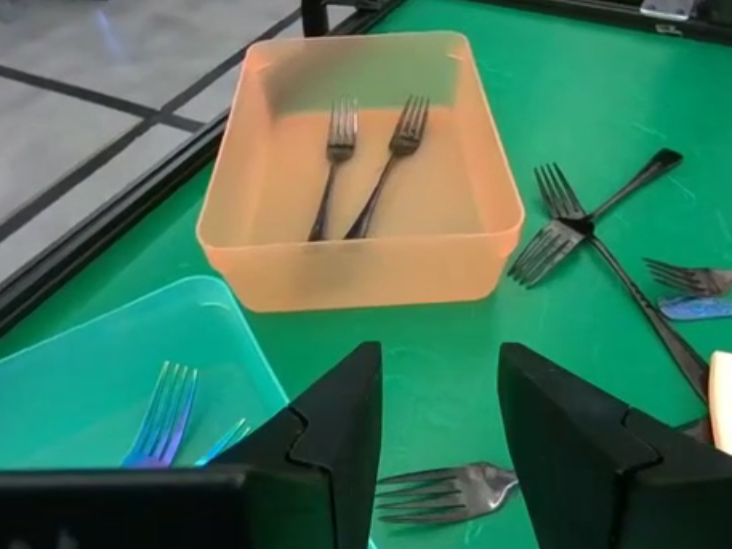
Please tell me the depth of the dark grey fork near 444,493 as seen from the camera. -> 0.252 meters.
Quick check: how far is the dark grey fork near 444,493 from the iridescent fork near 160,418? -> 0.154 meters.
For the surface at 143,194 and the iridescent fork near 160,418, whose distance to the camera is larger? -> The surface at 143,194.
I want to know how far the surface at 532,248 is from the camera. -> 0.354 meters.
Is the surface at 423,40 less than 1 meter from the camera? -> Yep.
